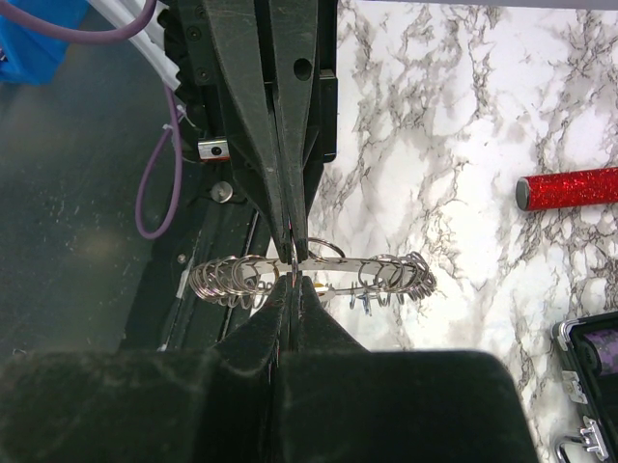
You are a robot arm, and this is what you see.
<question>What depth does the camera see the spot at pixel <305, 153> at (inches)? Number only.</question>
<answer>6.7</answer>
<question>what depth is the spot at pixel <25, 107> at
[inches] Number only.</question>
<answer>24.1</answer>
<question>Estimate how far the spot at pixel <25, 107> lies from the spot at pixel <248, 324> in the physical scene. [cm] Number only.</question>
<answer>72.3</answer>
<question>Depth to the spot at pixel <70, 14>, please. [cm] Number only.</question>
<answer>62.7</answer>
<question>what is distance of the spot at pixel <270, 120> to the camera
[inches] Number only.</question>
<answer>6.4</answer>
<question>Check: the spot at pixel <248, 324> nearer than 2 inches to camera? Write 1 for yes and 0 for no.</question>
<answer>0</answer>
